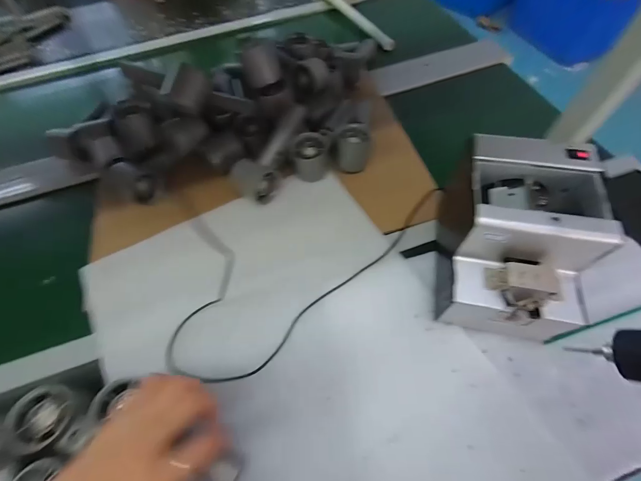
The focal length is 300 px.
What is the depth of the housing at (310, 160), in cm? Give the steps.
Opposite edges: (310, 132), (310, 182)
Actual span ≈ 8.0 cm
Apparent span = 182 − 132 = 50 px
Distance from the camera = focal length × actual span ÷ apparent span = 300 × 8.0 ÷ 50 = 48.0 cm
